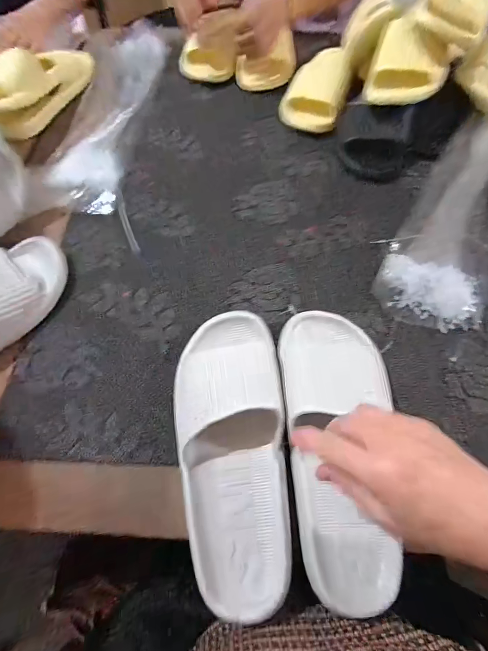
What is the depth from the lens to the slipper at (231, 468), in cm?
34.7
